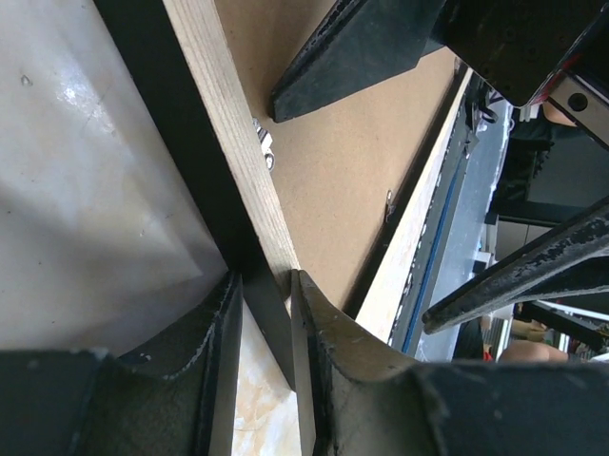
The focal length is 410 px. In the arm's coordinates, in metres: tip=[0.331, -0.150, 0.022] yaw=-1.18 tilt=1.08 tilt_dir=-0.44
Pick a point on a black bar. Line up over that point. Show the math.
Black bar: pixel (136, 19)
Where the gripper would land: (265, 281)
Error right in the picture ≈ -0.053 m
Error up in the picture ≈ 0.076 m
Picture right, in the arm's axes = (cos(yaw), sin(yaw)) = (cos(-1.18), sin(-1.18)) = (0.381, -0.925)
Picture up, in the arm's axes = (-sin(yaw), cos(yaw)) = (0.925, 0.381)
Move = error right · picture right + error up · picture up = -0.053 · (0.381, -0.925) + 0.076 · (0.925, 0.381) = (0.050, 0.078) m
Target = tip + move = (0.331, -0.150) + (0.050, 0.078) = (0.381, -0.072) m
Distance to move = √(0.050² + 0.078²) = 0.093 m
Lined up before the move (within 0.02 m)? 0.093 ≥ 0.02, so no
